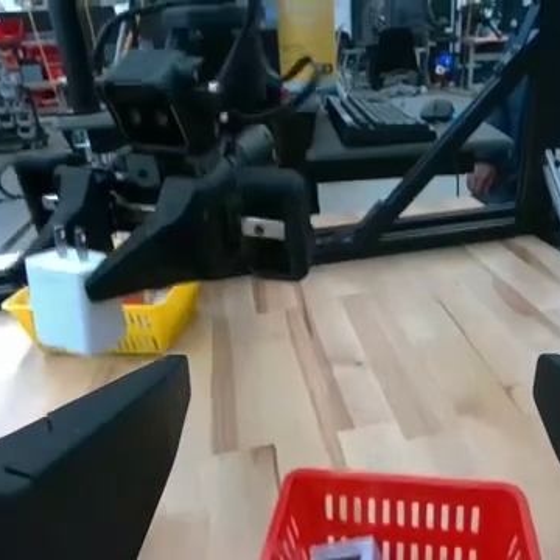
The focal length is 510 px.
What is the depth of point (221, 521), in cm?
29.2
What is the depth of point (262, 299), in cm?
53.5
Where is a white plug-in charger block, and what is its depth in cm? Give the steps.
Pixel: (78, 325)
Edge pixels: (65, 247), (85, 355)
Apparent size = sqrt((85 - 65)**2 + (355 - 247)**2) = 110 px
Actual size ~ 5.3 cm
Depth = focal length * actual size / apparent size = 510 * 5.3 / 110 = 24.6 cm
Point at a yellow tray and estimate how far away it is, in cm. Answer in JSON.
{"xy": [154, 319], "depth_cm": 43.1}
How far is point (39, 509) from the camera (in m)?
0.06
